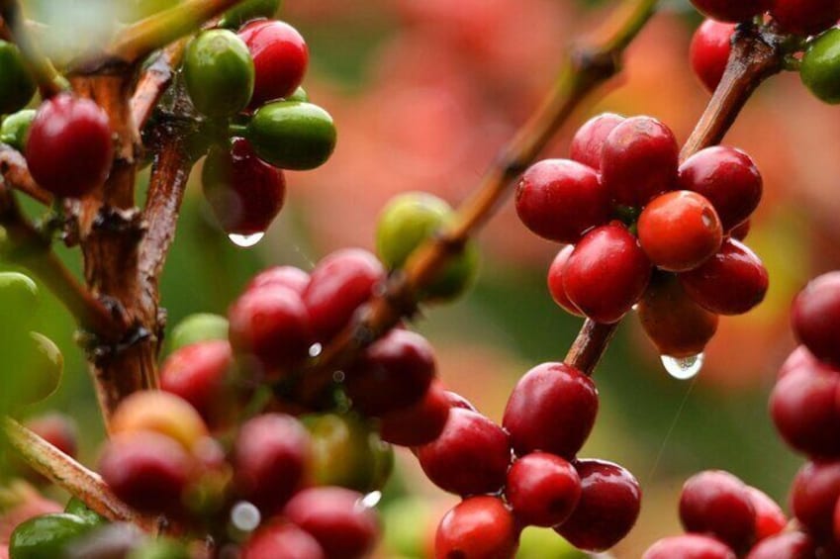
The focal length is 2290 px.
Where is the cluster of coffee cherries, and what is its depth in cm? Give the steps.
Location: (647, 230)
Opposite edges: (542, 160), (754, 305)
Apparent size = sqrt((754 - 542)^2 + (305 - 160)^2) = 257 px
True size ≈ 4.2 cm
Distance from the camera = focal length * true size / apparent size = 2290 * 4.2 / 257 = 37.4 cm
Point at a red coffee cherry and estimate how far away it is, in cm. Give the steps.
Location: (69, 145)
Opposite edges: (69, 94), (69, 196)
Apparent size = 196 - 94 = 102 px
True size ≈ 1.4 cm
Distance from the camera = focal length * true size / apparent size = 2290 * 1.4 / 102 = 31.4 cm
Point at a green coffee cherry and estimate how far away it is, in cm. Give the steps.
Location: (415, 232)
Opposite edges: (389, 202), (465, 289)
Apparent size = sqrt((465 - 389)^2 + (289 - 202)^2) = 116 px
True size ≈ 1.6 cm
Distance from the camera = focal length * true size / apparent size = 2290 * 1.6 / 116 = 31.6 cm
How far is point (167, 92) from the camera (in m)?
0.36
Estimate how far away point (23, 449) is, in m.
0.34
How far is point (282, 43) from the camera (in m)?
0.37
